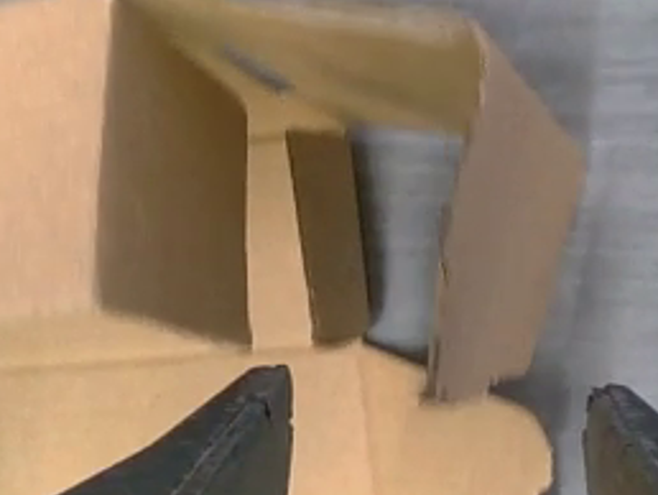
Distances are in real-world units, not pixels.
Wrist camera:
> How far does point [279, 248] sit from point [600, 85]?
7.9 centimeters
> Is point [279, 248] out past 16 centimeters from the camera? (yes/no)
yes
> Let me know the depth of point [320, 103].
20.5 centimeters
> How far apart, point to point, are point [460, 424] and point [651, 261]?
5.8 centimeters
